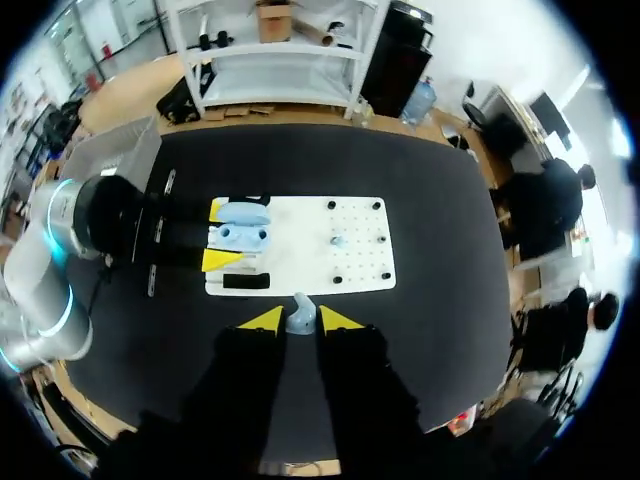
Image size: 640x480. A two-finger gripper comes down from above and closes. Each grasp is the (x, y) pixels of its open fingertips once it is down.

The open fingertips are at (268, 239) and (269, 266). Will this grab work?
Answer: No

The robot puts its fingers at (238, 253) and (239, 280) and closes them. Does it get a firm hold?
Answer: No

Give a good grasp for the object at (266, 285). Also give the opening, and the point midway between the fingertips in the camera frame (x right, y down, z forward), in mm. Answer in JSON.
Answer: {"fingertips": [[248, 269], [248, 297]], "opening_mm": 41, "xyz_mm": [-86, 72, 293]}

